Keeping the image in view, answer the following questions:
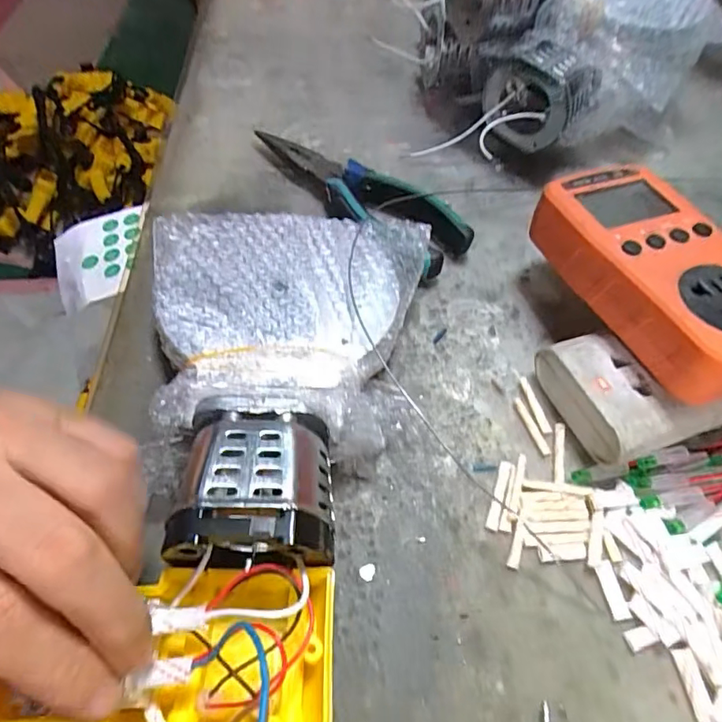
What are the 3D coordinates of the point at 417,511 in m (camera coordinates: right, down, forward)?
(0.024, 0.065, 0.224)

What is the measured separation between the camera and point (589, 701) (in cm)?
19.0

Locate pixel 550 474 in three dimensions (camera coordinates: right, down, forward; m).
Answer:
(0.086, 0.052, 0.235)

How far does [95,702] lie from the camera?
139 millimetres

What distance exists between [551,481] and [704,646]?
7.9 centimetres

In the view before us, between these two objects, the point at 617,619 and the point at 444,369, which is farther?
the point at 444,369

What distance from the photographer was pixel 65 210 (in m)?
1.239

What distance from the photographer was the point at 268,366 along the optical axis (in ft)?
0.741

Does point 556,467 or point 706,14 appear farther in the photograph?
point 706,14

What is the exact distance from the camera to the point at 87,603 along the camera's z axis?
13.0 centimetres

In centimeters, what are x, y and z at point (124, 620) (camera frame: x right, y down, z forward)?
(-6.3, 6.9, 13.8)

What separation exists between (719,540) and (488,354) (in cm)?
12.8

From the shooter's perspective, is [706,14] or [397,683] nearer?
[397,683]

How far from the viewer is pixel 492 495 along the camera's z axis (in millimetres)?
229

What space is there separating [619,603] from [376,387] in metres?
0.134

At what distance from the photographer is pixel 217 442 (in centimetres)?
18.3

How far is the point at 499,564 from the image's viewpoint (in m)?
0.214

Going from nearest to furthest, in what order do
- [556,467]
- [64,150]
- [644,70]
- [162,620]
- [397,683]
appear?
[162,620] → [397,683] → [556,467] → [644,70] → [64,150]

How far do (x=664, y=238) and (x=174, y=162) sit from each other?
295 mm

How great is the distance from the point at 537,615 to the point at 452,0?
14.73 inches

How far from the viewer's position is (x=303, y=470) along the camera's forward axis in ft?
0.605

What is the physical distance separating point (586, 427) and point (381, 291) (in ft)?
0.375

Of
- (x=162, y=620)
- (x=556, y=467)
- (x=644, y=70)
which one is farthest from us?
(x=644, y=70)
